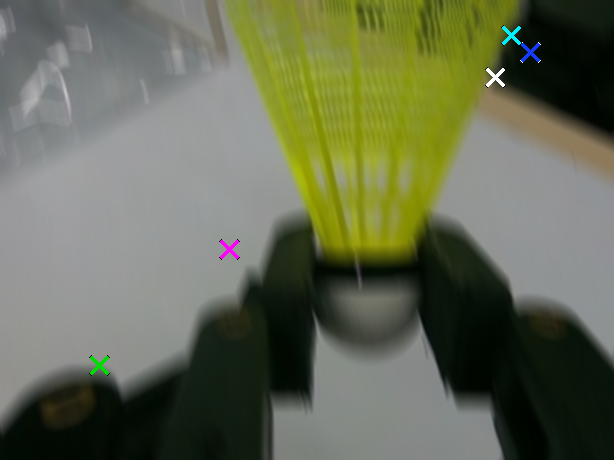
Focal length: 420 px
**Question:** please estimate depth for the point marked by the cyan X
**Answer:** Its depth is about 1.450 m.

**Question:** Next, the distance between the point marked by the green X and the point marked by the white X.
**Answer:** About 1.652 m, straight-line.

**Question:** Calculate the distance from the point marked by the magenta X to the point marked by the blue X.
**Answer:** 1.815 m or so.

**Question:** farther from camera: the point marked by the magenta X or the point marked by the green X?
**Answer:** That's the point marked by the magenta X.

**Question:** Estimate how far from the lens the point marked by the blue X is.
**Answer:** The depth is 1.628 m.

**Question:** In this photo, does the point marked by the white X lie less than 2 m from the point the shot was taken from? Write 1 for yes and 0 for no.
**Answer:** 1

